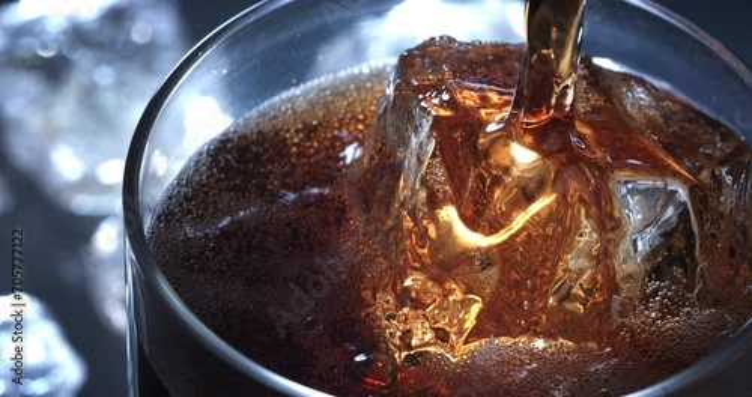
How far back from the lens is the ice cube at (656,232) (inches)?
approx. 10.4 inches
